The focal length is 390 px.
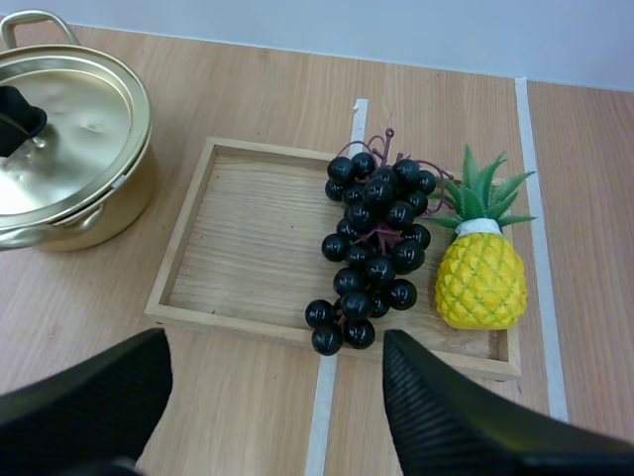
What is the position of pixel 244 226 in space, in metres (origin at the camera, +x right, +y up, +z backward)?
(-0.062, 0.013, -0.316)

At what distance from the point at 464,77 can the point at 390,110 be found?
0.094 metres

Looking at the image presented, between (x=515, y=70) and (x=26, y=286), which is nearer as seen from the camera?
(x=26, y=286)

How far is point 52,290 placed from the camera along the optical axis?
11.72 inches

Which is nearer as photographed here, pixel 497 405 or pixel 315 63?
pixel 497 405

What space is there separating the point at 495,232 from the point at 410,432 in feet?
0.676

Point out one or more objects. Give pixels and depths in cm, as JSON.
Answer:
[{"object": "tray", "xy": [238, 248], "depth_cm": 30.7}, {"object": "grapes", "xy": [374, 248], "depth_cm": 27.9}, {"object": "pineapple", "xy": [480, 284], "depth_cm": 23.9}]

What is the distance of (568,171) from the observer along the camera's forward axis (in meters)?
0.355

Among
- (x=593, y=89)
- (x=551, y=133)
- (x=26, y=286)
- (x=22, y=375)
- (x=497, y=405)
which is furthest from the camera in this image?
(x=593, y=89)

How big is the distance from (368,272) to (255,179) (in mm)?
140

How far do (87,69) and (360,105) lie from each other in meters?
0.240

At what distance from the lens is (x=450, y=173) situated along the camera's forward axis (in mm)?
324

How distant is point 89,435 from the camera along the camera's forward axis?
78mm

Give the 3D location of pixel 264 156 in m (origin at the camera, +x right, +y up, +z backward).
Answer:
(-0.047, 0.075, -0.334)

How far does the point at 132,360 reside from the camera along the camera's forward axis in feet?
0.312

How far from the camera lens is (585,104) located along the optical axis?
390 millimetres

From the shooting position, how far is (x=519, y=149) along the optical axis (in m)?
0.366

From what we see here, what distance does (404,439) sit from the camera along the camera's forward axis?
93mm
